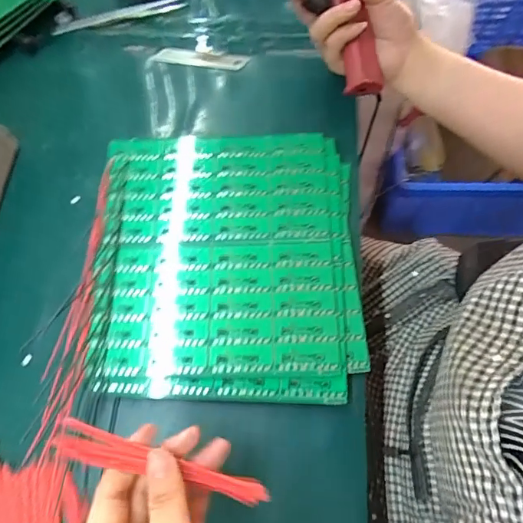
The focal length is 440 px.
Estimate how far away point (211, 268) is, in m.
0.347
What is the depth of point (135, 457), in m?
0.232
